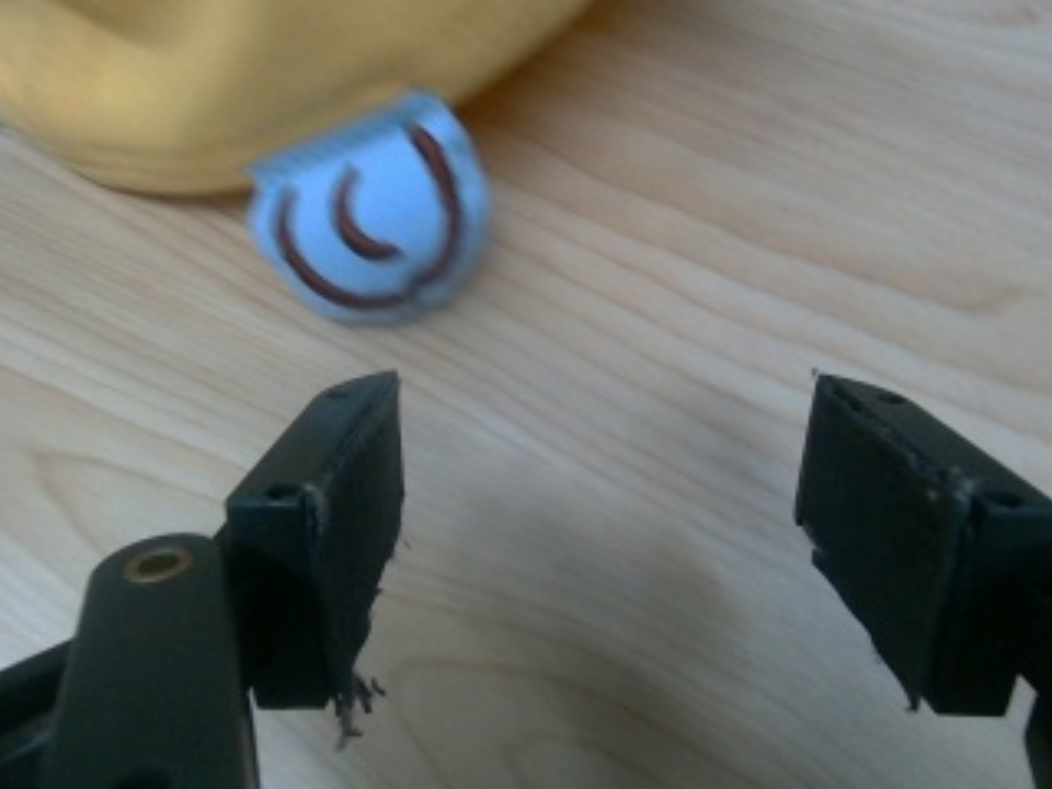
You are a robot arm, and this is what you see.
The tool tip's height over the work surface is 2.1 cm.
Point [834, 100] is 0.0 cm above the work surface.
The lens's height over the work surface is 12.4 cm.
